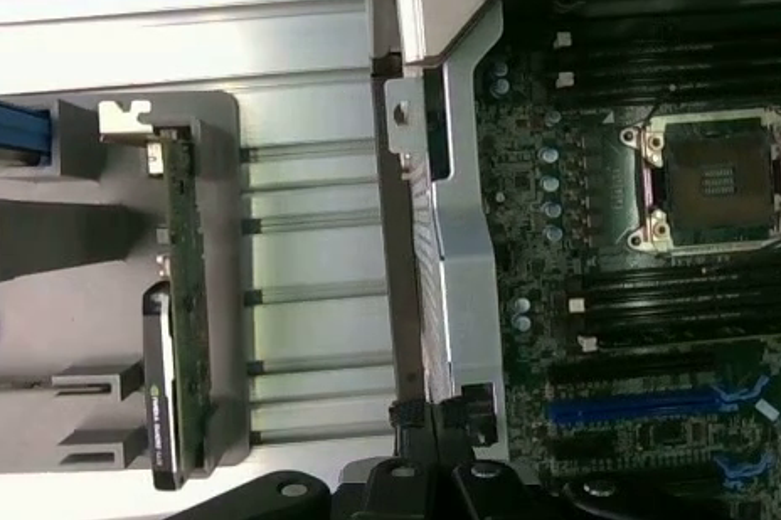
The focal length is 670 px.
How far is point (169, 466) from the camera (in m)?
0.29
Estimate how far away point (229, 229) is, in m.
0.36
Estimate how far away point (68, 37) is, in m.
0.37
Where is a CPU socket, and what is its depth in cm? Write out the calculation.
Location: (712, 170)
Endpoints: (706, 113), (716, 251)
Size in pixels = √((716 - 706)² + (251 - 113)²) = 138 px
Real size ≈ 7.4 cm
Depth = focal length × real size / size in pixels = 670 × 7.4 / 138 = 35.9 cm
